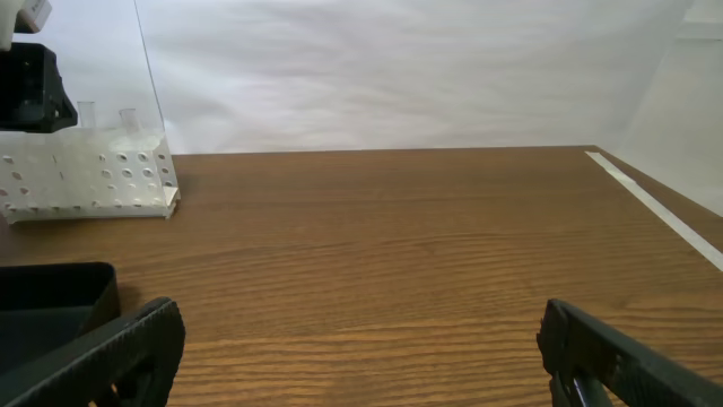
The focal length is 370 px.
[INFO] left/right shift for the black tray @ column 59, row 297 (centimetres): 26.8 to the left
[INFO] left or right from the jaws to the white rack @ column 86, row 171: left
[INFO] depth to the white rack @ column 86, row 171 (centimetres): 40.3
